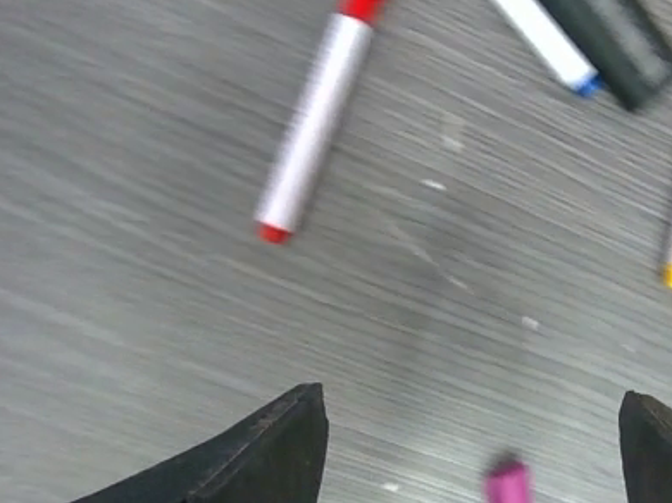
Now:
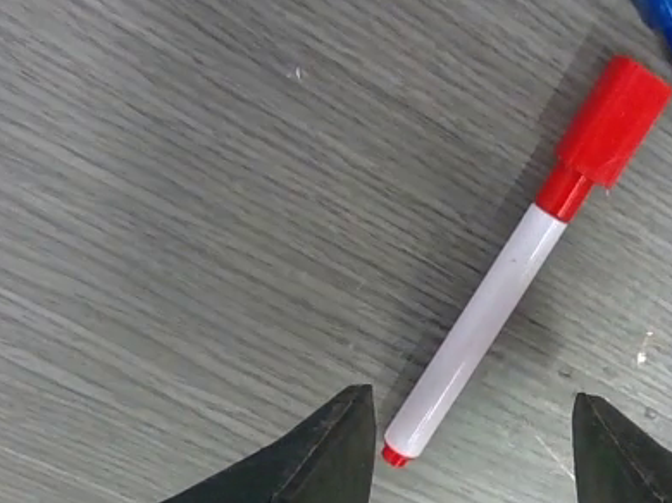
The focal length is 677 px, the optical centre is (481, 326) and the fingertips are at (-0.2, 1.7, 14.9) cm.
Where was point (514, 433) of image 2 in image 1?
[367, 218]
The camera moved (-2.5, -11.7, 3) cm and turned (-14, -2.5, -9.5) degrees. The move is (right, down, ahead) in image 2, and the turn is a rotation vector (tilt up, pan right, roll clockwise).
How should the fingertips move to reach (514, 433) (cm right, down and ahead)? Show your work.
Match in image 1: (367, 218)
Lens distortion: small
With the camera's turn undone = (367, 218) rotated by (14, 2.5, 9.5) degrees = (425, 23)
Shift in y = 23 - 433 = -410 px
Pixels from centre = 23 - 326 = -303 px
Depth = (focal length * move down - pixels from centre * move ahead) / shift = (677 * (-11.7) - (-303) * 3) / (-410) = (-7920.9 - (-909)) / (-410) = -7011.9 / (-410) = 17.1 cm
Right of the camera = (x - centre x) * depth / focal length = (514 - 481) * 17.1 / 677 = 0.8 cm
Down from the camera = (y - centre y) * depth / focal length = (433 - 326) * 17.1 / 677 = 2.7 cm
Offset = (right, down, depth) - fingertips = (0.8, 2.7, 17.1) - (-0.2, 1.7, 14.9) = (1.0, 1.0, 2.2) cm
Between the fingers? no
